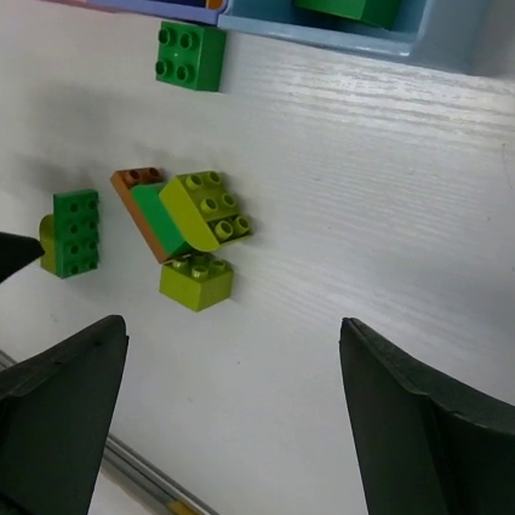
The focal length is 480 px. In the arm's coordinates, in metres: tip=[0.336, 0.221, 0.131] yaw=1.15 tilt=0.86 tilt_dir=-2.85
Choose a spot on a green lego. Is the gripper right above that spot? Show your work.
Green lego: pixel (192, 51)
Where the gripper would land: (376, 258)
Offset right in the picture ≈ -0.099 m
Offset up in the picture ≈ 0.102 m
Picture right, in the arm's axes = (cos(yaw), sin(yaw)) = (cos(1.15), sin(1.15)) = (0.408, 0.913)
Picture up, in the arm's axes = (-sin(yaw), cos(yaw)) = (-0.913, 0.408)
Move = offset right × picture right + offset up × picture up = -0.099 × (0.408, 0.913) + 0.102 × (-0.913, 0.408) = (-0.134, -0.049) m
Goal = tip + move = (0.336, 0.221) + (-0.134, -0.049) = (0.202, 0.172) m
Length of the move = √((-0.134)² + (-0.049)²) = 0.143 m
Lined up (within 0.02 m)? 0.143 ≥ 0.02, so no
